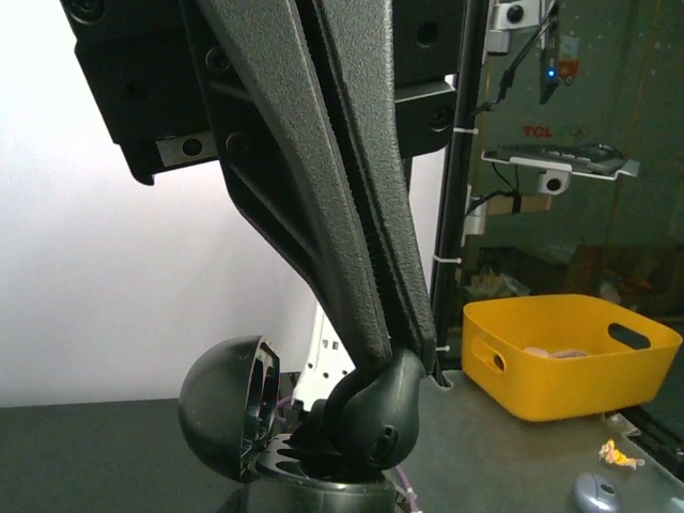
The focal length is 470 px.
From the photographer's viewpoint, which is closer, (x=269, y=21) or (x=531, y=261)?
(x=269, y=21)

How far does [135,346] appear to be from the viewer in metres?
0.73

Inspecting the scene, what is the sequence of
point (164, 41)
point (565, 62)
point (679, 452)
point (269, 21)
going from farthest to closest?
point (565, 62) > point (679, 452) > point (164, 41) > point (269, 21)

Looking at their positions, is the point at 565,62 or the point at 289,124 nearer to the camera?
the point at 289,124

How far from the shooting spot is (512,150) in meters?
0.69

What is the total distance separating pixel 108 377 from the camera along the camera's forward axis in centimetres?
73.0

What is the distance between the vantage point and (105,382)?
0.73m

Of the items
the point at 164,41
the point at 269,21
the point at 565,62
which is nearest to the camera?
the point at 269,21

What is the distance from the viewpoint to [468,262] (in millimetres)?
3021

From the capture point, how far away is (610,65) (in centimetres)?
274.8

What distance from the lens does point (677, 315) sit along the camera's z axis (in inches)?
136.90

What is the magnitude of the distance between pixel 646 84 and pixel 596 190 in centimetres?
64.7

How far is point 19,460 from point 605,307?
0.97 m

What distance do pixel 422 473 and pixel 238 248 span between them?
1.349 ft

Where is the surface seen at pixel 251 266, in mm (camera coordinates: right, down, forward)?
(-145, 16, 735)

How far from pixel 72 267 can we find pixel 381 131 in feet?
2.36

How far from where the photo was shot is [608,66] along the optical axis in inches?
108.21

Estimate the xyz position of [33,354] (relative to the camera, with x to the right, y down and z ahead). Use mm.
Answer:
(-485, 154, 692)

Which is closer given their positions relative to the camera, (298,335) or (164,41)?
(164,41)

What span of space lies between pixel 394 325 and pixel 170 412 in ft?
2.23

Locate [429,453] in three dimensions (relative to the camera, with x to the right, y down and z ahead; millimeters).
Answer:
(115, 264, 627)

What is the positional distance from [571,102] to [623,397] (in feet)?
8.13

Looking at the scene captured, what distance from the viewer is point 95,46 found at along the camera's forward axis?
0.10 meters
